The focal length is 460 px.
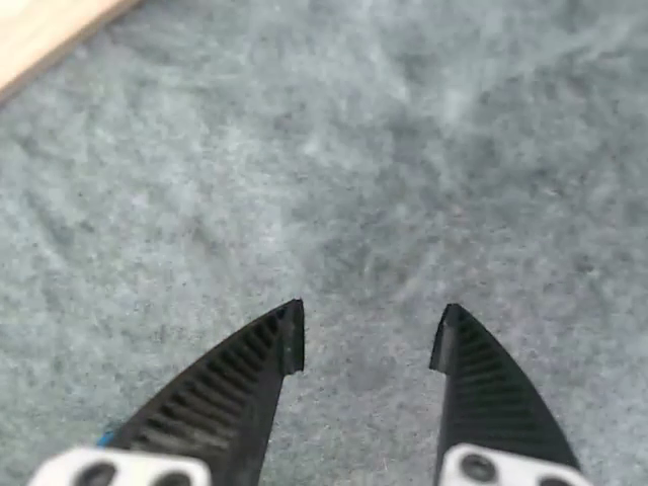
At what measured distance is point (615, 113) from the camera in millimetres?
118

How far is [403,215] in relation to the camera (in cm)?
12.7

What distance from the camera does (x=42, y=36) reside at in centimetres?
10.9

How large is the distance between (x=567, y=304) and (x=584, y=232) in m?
0.023

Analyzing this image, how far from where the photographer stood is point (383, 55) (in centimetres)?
11.3

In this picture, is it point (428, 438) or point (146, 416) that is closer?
point (146, 416)

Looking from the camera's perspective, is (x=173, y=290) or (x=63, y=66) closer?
(x=63, y=66)

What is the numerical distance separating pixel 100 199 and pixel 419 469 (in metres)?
0.135

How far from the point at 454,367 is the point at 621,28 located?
0.298ft

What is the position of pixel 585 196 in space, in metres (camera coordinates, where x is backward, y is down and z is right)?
(-0.125, -0.013, 0.069)

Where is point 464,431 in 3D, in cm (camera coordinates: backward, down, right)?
(-8.3, 3.4, 2.3)

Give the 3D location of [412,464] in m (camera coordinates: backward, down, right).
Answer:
(-0.158, 0.076, 0.027)

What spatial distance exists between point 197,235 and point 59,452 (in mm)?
98

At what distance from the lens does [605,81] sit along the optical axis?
0.115 meters

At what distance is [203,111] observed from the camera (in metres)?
0.118

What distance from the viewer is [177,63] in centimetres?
11.3

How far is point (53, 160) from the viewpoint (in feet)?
0.400

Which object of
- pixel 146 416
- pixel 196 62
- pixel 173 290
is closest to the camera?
pixel 146 416

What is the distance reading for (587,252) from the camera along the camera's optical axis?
131 mm

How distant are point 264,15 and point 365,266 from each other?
70 millimetres

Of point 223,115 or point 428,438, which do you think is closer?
point 223,115

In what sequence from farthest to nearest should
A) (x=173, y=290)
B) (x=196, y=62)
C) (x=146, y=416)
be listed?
(x=173, y=290) > (x=196, y=62) > (x=146, y=416)

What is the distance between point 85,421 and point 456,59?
0.160 m
